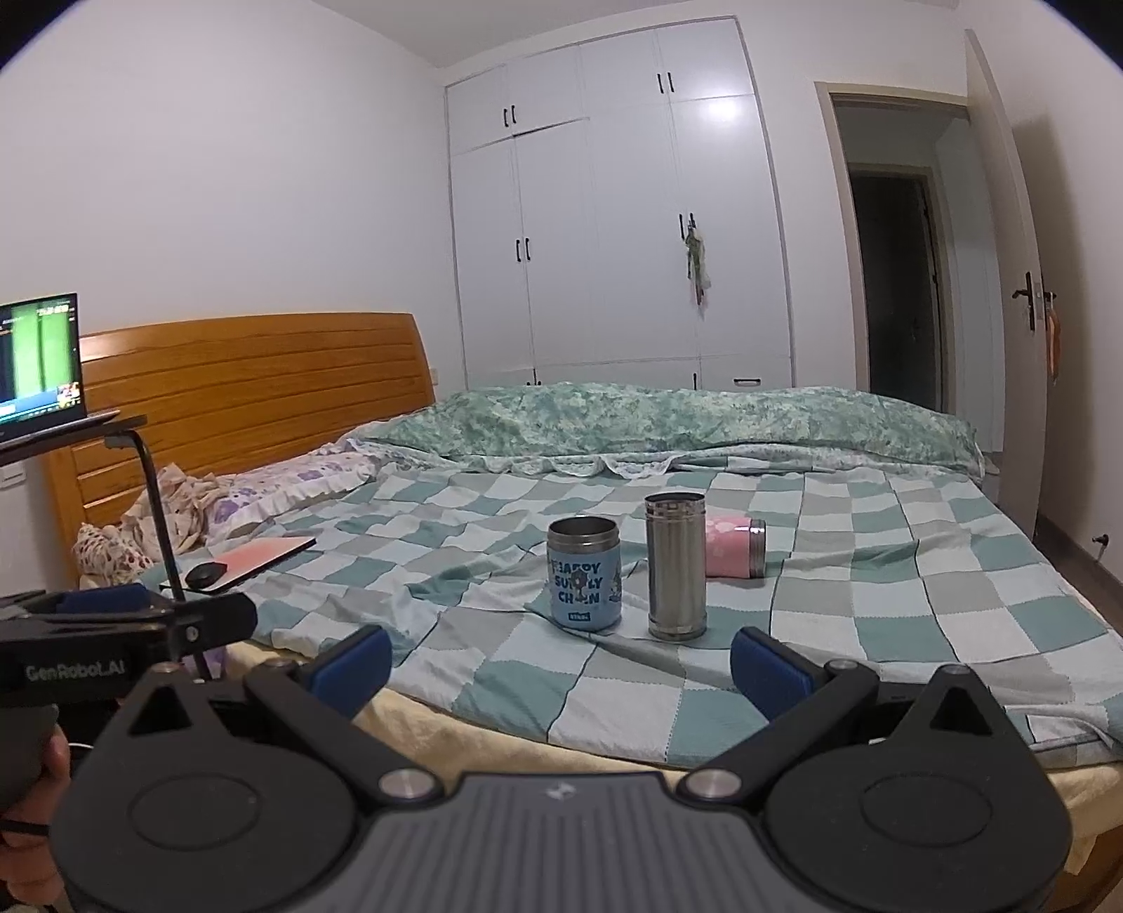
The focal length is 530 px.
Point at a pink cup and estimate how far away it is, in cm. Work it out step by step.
Position in the image: (735, 544)
Endpoints: (736, 517), (736, 579)
Size in pixels = 579 - 517 = 62 px
True size ≈ 7.7 cm
Distance from the camera = focal length × true size / size in pixels = 530 × 7.7 / 62 = 65.8 cm
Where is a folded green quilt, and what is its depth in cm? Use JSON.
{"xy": [702, 422], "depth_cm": 123.8}
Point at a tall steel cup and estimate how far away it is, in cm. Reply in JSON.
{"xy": [675, 567], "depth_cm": 51.5}
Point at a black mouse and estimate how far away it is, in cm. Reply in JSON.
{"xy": [205, 575], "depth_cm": 72.5}
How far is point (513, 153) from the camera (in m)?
2.29
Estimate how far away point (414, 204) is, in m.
2.27
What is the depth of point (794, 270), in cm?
194.9
